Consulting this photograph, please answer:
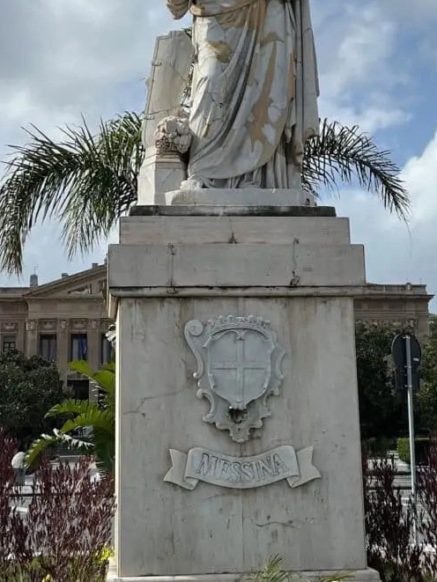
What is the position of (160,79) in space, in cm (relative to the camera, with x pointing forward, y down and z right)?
(720, -177, -48)

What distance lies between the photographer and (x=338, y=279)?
218 inches

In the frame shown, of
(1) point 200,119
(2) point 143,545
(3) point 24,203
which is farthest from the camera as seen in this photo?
(3) point 24,203

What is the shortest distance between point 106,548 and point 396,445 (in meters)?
36.5

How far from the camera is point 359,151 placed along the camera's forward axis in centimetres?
1068

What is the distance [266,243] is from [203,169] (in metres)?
0.84

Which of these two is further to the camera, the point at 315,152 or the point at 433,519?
the point at 315,152

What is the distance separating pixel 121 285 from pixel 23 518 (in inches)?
92.6

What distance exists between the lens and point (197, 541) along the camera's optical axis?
5286mm

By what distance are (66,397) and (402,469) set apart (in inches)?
890

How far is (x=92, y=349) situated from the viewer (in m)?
78.5

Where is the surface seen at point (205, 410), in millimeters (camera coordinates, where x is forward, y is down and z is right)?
(5394, 731, -78)

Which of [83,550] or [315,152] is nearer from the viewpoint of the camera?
[83,550]

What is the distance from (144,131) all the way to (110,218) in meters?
3.71

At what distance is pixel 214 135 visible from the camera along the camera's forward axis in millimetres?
6187

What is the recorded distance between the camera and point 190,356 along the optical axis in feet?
17.8

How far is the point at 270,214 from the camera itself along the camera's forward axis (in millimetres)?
5844

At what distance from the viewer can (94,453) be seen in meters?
9.19

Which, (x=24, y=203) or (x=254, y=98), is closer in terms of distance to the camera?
(x=254, y=98)

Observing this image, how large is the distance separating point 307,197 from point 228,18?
1517mm

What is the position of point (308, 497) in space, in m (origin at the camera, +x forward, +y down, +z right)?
(5.38, 1.25, 0.55)

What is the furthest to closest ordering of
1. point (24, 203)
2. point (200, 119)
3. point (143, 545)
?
point (24, 203), point (200, 119), point (143, 545)

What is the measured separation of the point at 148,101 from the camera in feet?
23.5
